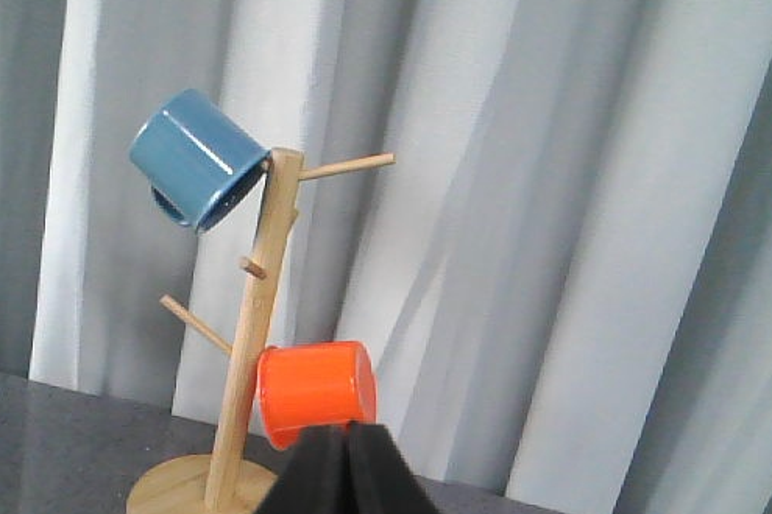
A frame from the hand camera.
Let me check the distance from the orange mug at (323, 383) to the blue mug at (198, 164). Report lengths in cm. approximately 16.4cm
